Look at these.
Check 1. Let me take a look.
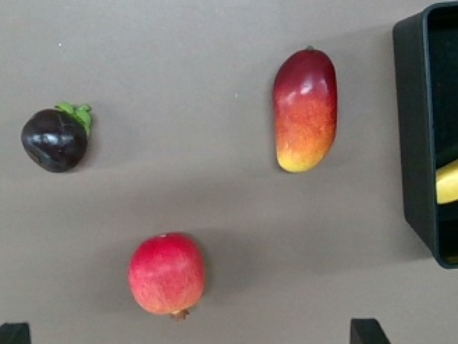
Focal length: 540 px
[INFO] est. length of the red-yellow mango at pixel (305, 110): 0.12 m
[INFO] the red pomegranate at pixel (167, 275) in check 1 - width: 0.08 m
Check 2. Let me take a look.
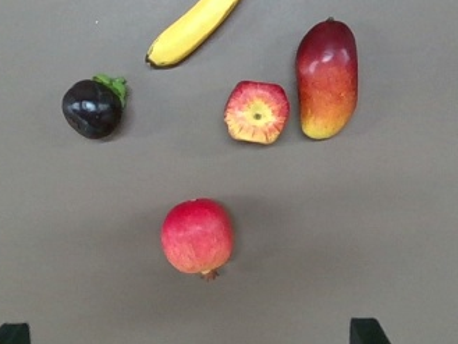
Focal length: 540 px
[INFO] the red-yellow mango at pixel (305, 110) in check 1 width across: 0.06 m
